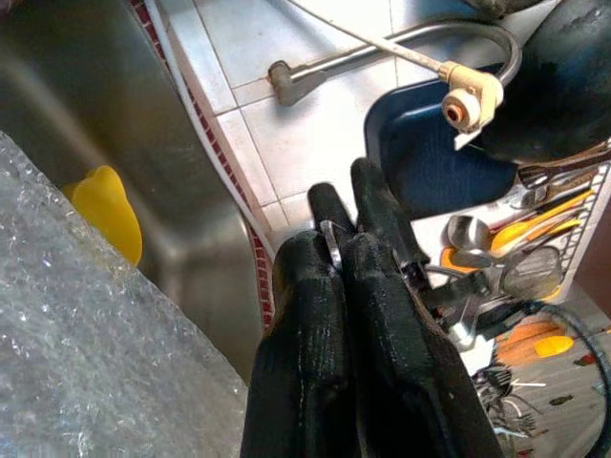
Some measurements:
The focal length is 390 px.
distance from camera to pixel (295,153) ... 63.7 cm
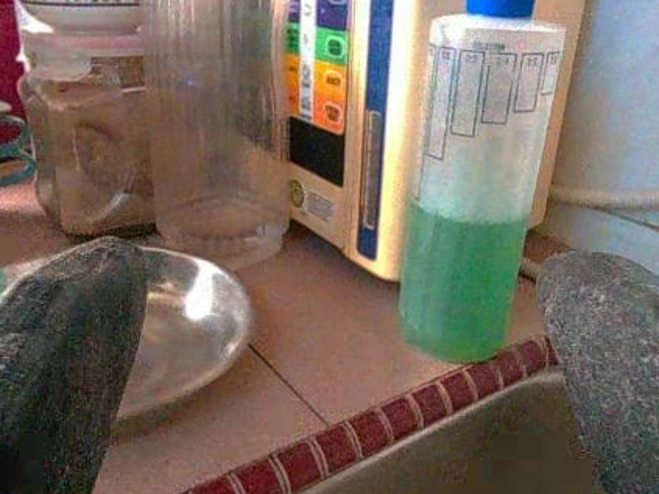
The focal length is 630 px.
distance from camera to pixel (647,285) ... 8.5 cm
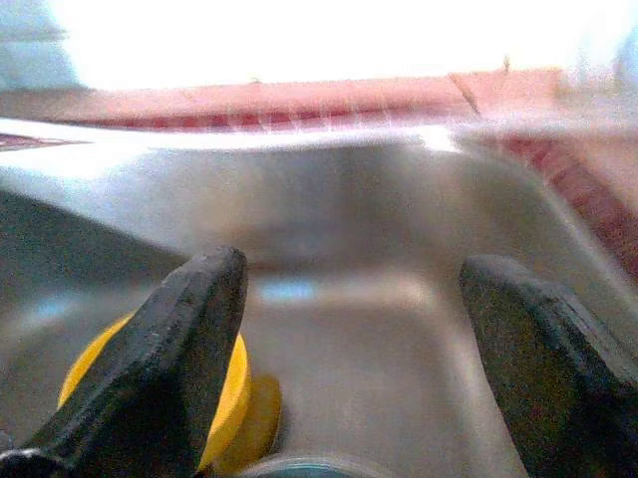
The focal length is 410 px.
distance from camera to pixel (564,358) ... 6.2 cm
